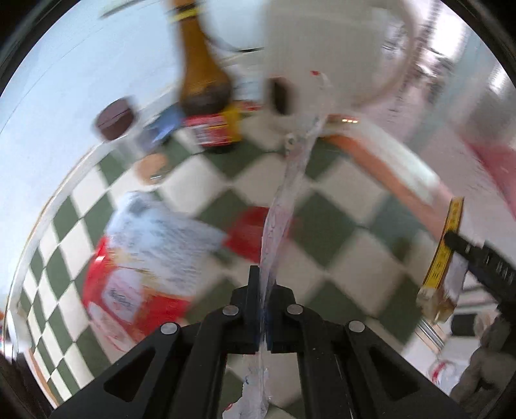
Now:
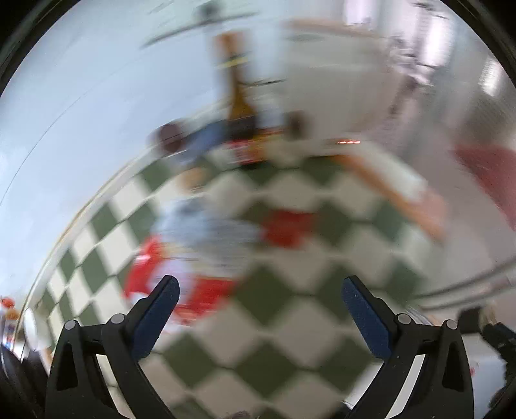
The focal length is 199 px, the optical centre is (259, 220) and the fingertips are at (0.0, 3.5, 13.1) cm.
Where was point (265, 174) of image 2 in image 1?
[242, 159]
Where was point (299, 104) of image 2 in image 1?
[281, 67]
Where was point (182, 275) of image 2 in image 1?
[131, 290]
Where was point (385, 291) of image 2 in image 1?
[378, 320]
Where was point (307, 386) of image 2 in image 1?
out of view
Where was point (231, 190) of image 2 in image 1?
[198, 180]
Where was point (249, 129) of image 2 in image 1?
[217, 100]
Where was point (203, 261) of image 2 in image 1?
[154, 273]
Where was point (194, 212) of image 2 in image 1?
[142, 211]
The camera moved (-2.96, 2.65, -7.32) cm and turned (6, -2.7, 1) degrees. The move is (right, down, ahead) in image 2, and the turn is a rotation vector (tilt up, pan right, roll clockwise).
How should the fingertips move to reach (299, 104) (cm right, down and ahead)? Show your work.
Same point in image 1: (281, 67)
Lens distortion: too large to triangulate
Depth by eye ≈ 26.8 cm
Right of the camera ≈ 6.3 cm
Down from the camera ≈ -18.2 cm
Offset = (right, down, depth) − fingertips = (6.3, -18.2, 26.8) − (0.0, 3.5, 13.1) = (6.3, -21.7, 13.7) cm
Between the fingers? no
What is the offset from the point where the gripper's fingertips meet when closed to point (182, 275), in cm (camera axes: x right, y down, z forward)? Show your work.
Same point in image 1: (131, 290)
Lens distortion: too large to triangulate
Depth by eye ≈ 28.1 cm
Right of the camera ≈ -11.8 cm
Down from the camera ≈ 8.5 cm
Offset = (right, down, depth) − fingertips = (-11.8, 8.5, 28.1) − (0.0, 3.5, 13.1) = (-11.8, 5.0, 15.0) cm
Between the fingers? no
